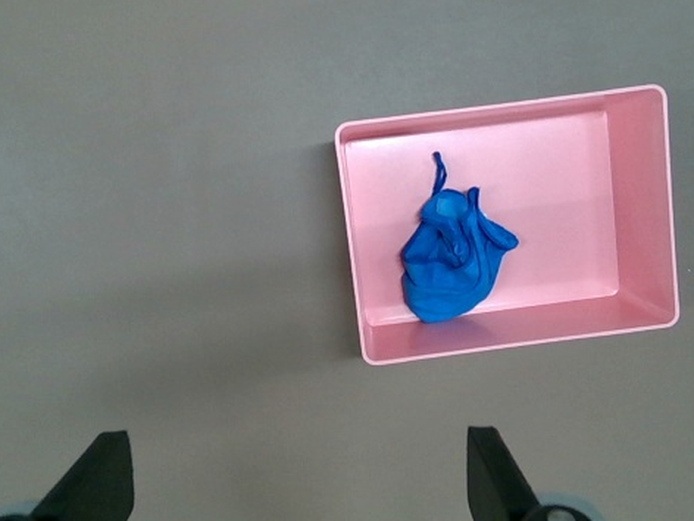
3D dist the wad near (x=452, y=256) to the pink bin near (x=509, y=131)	15.7 cm.
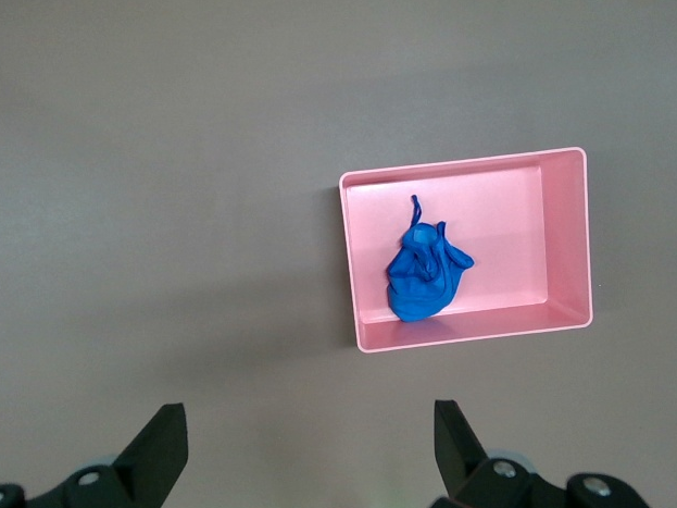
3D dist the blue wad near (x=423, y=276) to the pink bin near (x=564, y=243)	20.6 cm.
